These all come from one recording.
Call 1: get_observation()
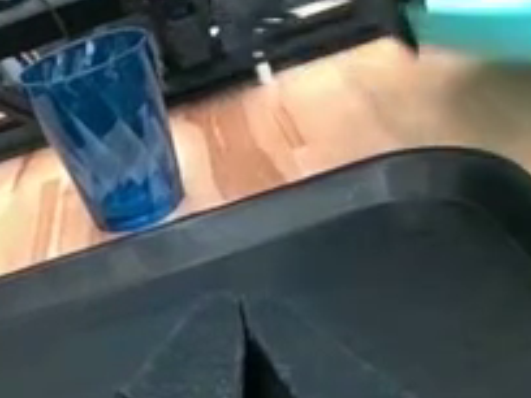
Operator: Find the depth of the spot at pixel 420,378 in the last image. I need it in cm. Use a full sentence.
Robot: The spot at pixel 420,378 in the last image is at a depth of 35.2 cm.
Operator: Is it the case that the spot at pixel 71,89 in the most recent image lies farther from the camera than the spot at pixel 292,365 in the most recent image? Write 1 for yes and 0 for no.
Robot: 1
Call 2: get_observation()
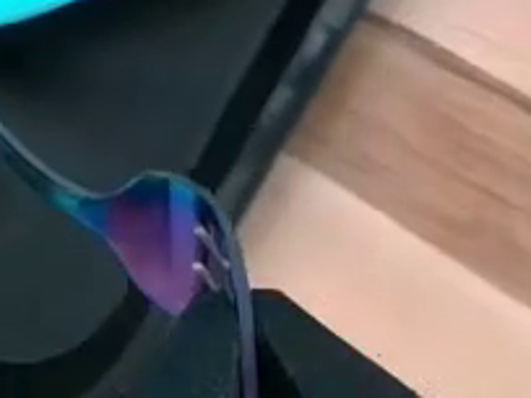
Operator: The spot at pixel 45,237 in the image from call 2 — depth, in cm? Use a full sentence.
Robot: The estimated depth of the spot at pixel 45,237 in the image from call 2 from the camera is 24.8 cm.
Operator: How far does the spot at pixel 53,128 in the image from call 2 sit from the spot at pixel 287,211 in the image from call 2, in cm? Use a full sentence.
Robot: A string stretched from the spot at pixel 287,211 in the image from call 2 to the spot at pixel 53,128 in the image from call 2 would measure 7.4 cm.
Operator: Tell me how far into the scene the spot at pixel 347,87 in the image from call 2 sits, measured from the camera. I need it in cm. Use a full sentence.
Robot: The spot at pixel 347,87 in the image from call 2 appears at a camera distance of 22.1 cm.
